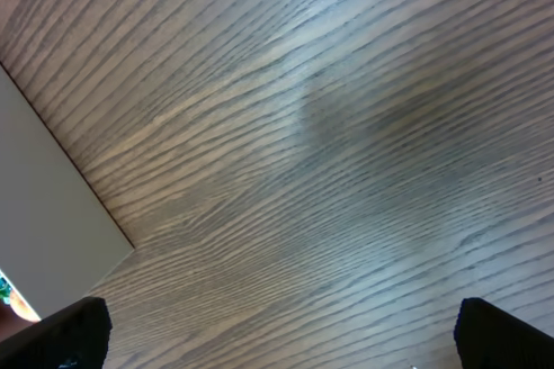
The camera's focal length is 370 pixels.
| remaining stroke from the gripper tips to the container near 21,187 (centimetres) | 13.9 |
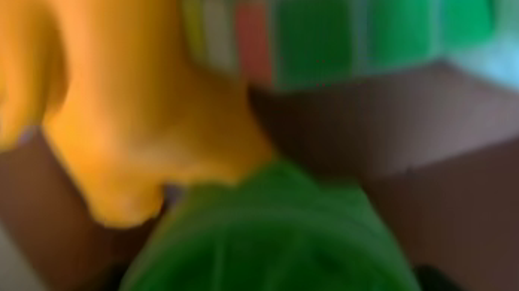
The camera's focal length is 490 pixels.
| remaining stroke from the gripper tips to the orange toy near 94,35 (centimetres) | 3.7 |
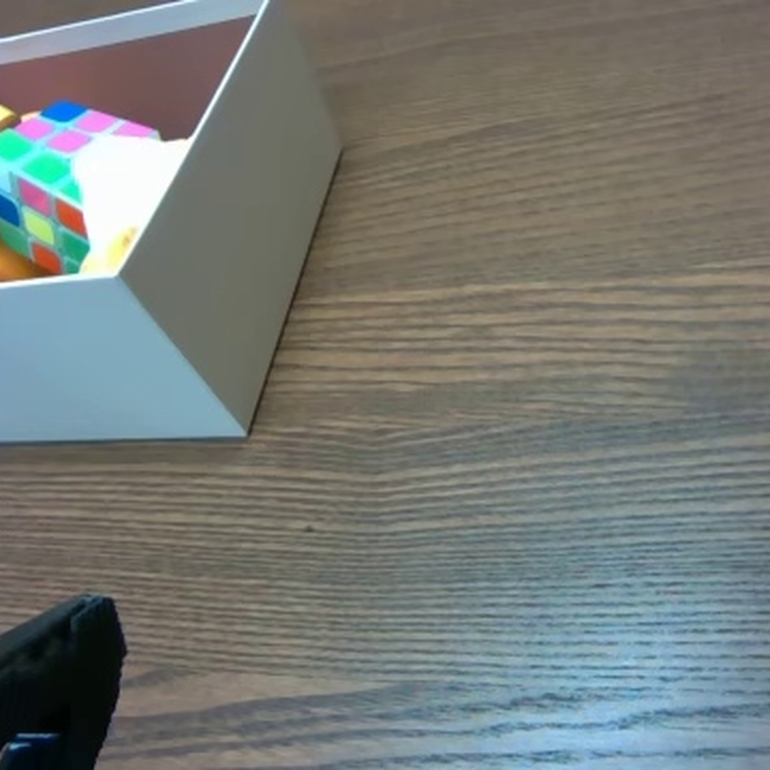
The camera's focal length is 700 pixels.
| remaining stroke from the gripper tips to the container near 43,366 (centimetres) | 15.7 |
